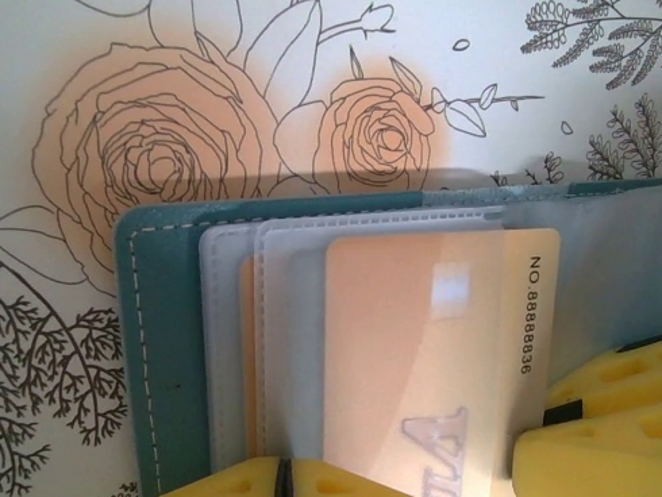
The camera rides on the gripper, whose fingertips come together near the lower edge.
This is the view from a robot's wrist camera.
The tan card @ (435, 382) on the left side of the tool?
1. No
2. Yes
1

